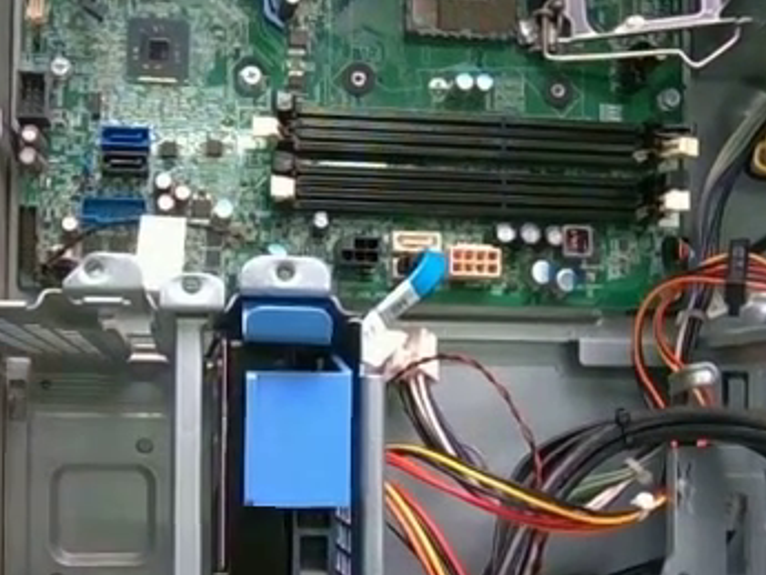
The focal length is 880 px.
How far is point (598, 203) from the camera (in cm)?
31.4
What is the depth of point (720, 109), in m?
0.337
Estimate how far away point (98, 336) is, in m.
0.234
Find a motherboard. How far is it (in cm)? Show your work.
Position in the image: (278, 54)
Opposite edges: (18, 78), (682, 78)
Apparent size = 682 - 18 = 664 px
Physical size ~ 24.0 cm
Distance = focal length * physical size / apparent size = 880 * 24.0 / 664 = 31.8 cm
